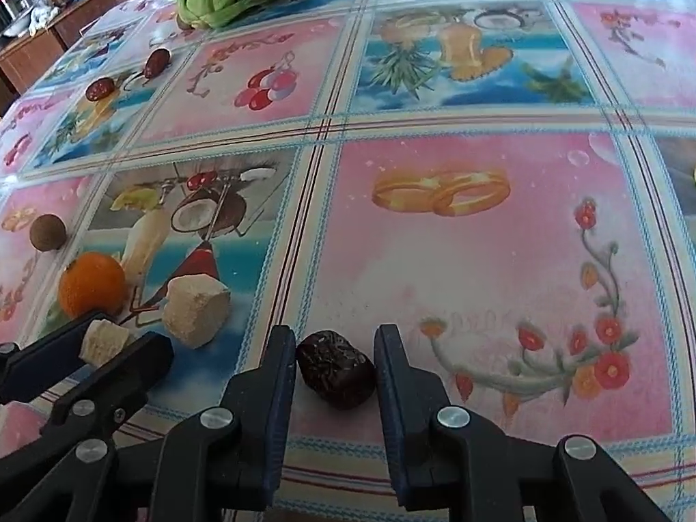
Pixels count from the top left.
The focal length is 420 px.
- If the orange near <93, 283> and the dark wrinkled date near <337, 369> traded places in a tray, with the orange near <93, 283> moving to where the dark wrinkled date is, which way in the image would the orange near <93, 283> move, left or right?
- Right.
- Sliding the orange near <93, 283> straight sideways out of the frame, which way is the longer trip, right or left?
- Right.
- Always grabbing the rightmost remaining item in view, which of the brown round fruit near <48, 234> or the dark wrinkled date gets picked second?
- The brown round fruit.
